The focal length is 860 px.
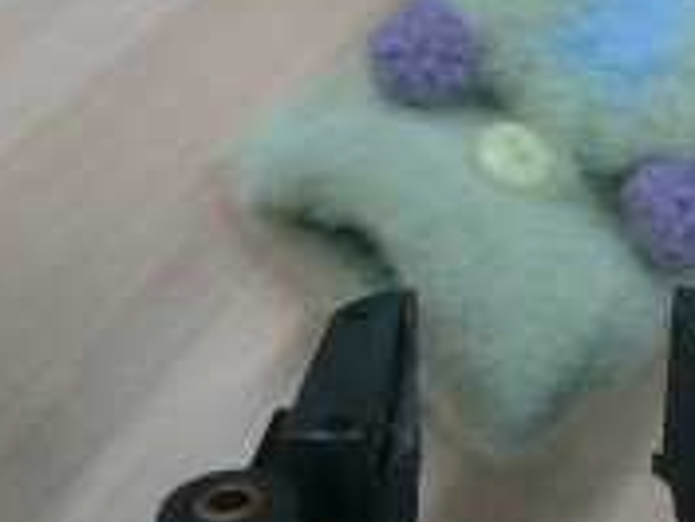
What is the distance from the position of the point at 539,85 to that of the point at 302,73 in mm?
70

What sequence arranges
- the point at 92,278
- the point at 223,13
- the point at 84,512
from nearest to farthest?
the point at 84,512, the point at 92,278, the point at 223,13

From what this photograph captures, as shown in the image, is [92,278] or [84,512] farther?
[92,278]

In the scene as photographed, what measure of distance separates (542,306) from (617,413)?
4.6 centimetres

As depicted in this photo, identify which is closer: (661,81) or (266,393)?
(661,81)

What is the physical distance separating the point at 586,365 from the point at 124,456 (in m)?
0.08

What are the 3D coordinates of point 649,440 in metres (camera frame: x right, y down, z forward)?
(0.050, 0.030, 0.136)

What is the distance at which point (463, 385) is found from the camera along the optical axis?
103mm

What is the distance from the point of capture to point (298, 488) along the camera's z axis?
66 millimetres

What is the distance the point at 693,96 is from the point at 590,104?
1.4 cm

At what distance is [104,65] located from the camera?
0.18 metres

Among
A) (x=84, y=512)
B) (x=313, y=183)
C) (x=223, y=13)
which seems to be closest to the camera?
(x=313, y=183)

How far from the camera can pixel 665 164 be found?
10.5 cm

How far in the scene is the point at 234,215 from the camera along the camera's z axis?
0.528 ft

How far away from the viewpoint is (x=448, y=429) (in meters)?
0.14

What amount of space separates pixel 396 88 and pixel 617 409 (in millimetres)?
65

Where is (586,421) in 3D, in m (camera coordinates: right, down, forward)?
(0.040, 0.027, 0.138)

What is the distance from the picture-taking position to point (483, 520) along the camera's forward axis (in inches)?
5.13

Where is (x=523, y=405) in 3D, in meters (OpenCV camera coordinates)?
(0.021, 0.017, 0.098)

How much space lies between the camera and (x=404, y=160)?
0.364 ft

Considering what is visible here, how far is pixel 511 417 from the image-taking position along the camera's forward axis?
0.326 ft
